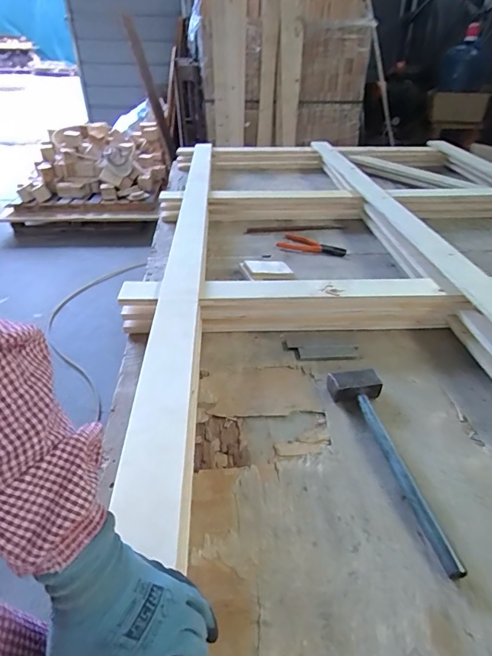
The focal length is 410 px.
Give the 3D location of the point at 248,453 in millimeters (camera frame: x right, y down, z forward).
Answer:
(3, 178, 578)

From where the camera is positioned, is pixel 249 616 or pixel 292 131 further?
pixel 292 131

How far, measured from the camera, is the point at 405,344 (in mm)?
797

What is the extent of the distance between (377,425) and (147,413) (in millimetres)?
329

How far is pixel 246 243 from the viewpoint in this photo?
1.165m

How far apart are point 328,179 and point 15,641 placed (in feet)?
5.298

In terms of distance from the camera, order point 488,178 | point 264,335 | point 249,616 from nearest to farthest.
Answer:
1. point 249,616
2. point 264,335
3. point 488,178

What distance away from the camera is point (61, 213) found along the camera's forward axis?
2.542 m

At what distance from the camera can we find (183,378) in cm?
56.4

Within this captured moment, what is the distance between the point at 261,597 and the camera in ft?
1.409

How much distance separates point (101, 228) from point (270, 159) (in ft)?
4.345

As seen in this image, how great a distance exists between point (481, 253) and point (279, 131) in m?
1.486

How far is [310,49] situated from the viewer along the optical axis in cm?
234.7

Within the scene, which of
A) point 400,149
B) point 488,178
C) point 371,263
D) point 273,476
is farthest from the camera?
point 400,149

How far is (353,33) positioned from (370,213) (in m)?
1.571

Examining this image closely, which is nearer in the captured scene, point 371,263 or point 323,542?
point 323,542

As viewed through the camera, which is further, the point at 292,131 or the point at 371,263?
the point at 292,131

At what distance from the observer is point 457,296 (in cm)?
79.3

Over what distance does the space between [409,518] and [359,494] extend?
6.4 cm

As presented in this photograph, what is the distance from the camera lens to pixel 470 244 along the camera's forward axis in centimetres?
123.9

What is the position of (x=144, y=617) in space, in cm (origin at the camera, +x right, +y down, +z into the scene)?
(-7.6, 21.5, 30.3)

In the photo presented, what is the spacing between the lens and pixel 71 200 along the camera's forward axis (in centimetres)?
255.4

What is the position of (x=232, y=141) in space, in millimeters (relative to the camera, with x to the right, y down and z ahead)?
(-77, -1064, 2325)
